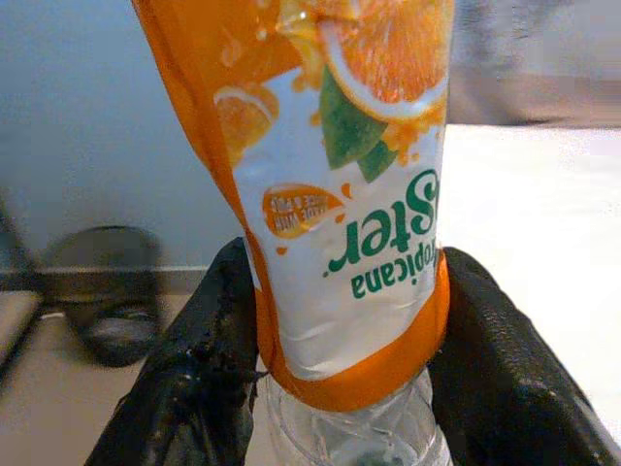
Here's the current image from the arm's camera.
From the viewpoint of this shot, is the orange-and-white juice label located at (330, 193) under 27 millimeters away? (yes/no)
No
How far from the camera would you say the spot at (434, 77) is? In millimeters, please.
I'd estimate 61 millimeters.
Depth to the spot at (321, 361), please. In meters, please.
The camera is 0.064 meters from the spot at (321, 361).
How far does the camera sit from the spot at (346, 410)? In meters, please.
It's roughly 0.068 meters from the lens.
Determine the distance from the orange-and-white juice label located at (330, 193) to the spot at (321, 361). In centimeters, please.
2.7 centimeters or so.
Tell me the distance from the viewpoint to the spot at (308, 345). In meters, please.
About 0.064 meters.
